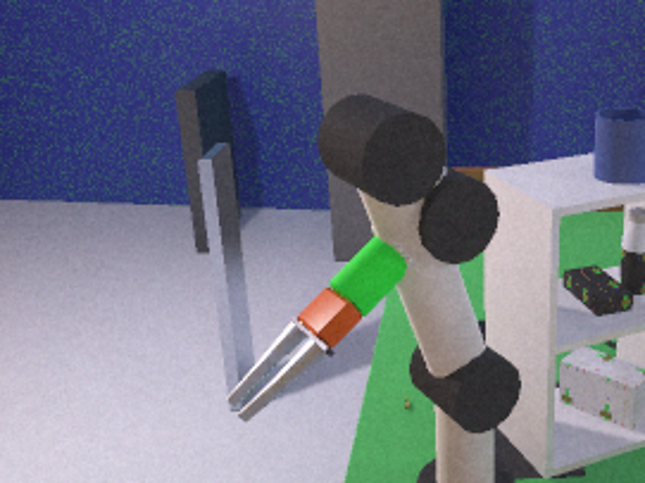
1. distance from camera to the mug seen at (624, 146)?
About 3.6 ft
2. Depth reading at pixel (510, 479)?
About 3.7 ft
3. Could you work out the distance between the bottle seen at (636, 255) and the mug seen at (624, 146)?
About 0.6 ft
4. At what distance from the camera does the bottle seen at (636, 255) appear?
About 3.9 ft
5. So how far away from us is the box seen at (605, 386) in this picture?
About 4.1 ft
6. Tell me if pixel (600, 396) is nearer to the camera than 1.8 ft.
Nope
7. Distance of pixel (627, 405) from the lens?
About 4.1 ft
8. dist the box seen at (605, 386) to pixel (510, 479)?
About 0.8 ft
